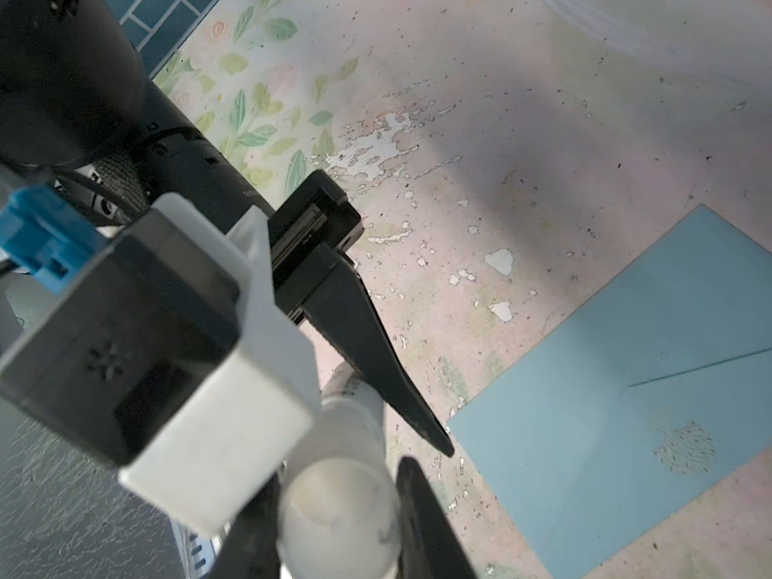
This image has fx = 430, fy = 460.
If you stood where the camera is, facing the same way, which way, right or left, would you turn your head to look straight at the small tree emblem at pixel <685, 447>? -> right
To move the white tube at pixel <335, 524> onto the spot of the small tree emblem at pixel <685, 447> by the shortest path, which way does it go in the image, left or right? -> right
